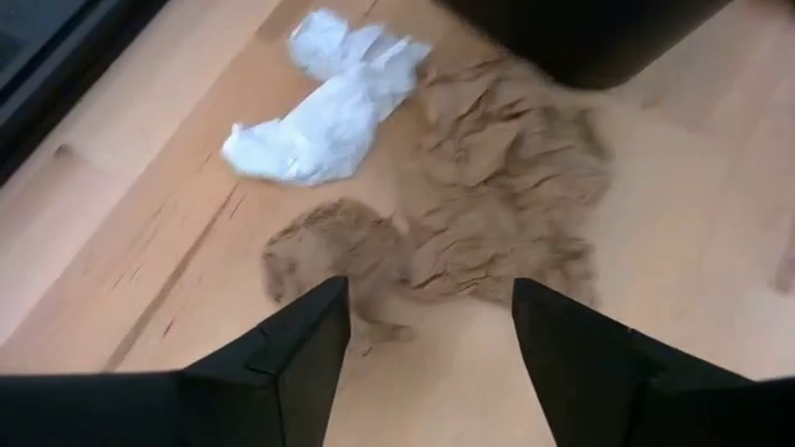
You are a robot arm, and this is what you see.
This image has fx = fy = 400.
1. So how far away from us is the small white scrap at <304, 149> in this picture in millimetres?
Around 197 mm.
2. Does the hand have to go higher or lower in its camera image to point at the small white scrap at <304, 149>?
Up.
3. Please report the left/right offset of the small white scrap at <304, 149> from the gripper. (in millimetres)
57 mm to the left.
